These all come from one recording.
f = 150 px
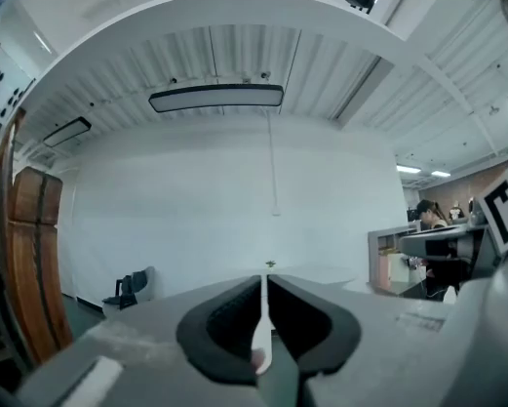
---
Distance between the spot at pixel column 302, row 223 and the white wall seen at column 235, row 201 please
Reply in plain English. Straight-line distance, the spot at pixel column 302, row 223 to the white wall seen at column 235, row 201: 0.69 m.
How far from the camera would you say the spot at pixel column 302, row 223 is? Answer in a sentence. The spot at pixel column 302, row 223 appears at a camera distance of 1.42 m.
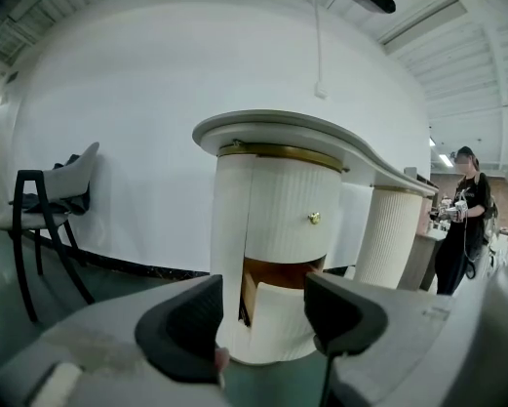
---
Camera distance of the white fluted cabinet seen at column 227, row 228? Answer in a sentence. The distance from the camera to the white fluted cabinet seen at column 227, row 228 is 0.34 m.
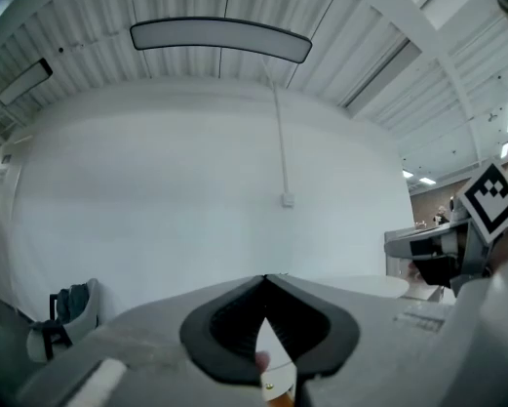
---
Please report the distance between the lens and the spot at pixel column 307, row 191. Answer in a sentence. The depth at the spot at pixel column 307, row 191 is 1.05 m.
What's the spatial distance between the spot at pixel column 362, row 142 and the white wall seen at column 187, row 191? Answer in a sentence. The spot at pixel column 362, row 142 and the white wall seen at column 187, row 191 sit about 1.81 m from each other.
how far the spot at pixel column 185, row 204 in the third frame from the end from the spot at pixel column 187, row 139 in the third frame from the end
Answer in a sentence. Taking depth into account, the spot at pixel column 185, row 204 in the third frame from the end and the spot at pixel column 187, row 139 in the third frame from the end are 0.76 m apart.
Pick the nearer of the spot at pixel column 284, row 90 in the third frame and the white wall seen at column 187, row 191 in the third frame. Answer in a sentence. In the comparison between the spot at pixel column 284, row 90 in the third frame and the white wall seen at column 187, row 191 in the third frame, the closer to the camera is the white wall seen at column 187, row 191 in the third frame.
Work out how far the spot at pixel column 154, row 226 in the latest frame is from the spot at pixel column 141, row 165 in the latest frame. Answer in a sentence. The distance separating the spot at pixel column 154, row 226 in the latest frame and the spot at pixel column 141, row 165 in the latest frame is roughly 0.42 m.
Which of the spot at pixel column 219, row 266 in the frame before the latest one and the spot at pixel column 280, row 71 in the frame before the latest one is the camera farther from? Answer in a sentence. Comparing how far the spot at pixel column 219, row 266 in the frame before the latest one and the spot at pixel column 280, row 71 in the frame before the latest one are from the camera, the farther is the spot at pixel column 280, row 71 in the frame before the latest one.
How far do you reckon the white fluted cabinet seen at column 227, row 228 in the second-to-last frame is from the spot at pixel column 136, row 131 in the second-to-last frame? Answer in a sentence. From the white fluted cabinet seen at column 227, row 228 in the second-to-last frame to the spot at pixel column 136, row 131 in the second-to-last frame it is 0.80 m.
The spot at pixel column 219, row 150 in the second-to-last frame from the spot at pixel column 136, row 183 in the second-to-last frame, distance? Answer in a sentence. Between the spot at pixel column 219, row 150 in the second-to-last frame and the spot at pixel column 136, row 183 in the second-to-last frame, the distance is 0.64 m.
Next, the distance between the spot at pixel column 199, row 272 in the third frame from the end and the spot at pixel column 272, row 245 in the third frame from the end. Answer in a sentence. The direct distance between the spot at pixel column 199, row 272 in the third frame from the end and the spot at pixel column 272, row 245 in the third frame from the end works out to 0.76 m.
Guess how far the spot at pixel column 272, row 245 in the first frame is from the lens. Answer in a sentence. In camera coordinates, the spot at pixel column 272, row 245 in the first frame has a depth of 1.38 m.
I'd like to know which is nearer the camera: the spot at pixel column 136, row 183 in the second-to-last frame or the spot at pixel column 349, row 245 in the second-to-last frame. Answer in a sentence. Of the spot at pixel column 136, row 183 in the second-to-last frame and the spot at pixel column 349, row 245 in the second-to-last frame, nearest the camera position is the spot at pixel column 136, row 183 in the second-to-last frame.
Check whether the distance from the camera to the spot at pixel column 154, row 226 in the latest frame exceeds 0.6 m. Yes.
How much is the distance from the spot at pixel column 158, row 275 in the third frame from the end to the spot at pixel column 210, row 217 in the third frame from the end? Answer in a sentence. The vector from the spot at pixel column 158, row 275 in the third frame from the end to the spot at pixel column 210, row 217 in the third frame from the end has a length of 0.83 m.
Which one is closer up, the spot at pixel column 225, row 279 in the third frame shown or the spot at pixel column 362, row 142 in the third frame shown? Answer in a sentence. Of the spot at pixel column 362, row 142 in the third frame shown and the spot at pixel column 225, row 279 in the third frame shown, the one nearer the lens is the spot at pixel column 225, row 279 in the third frame shown.
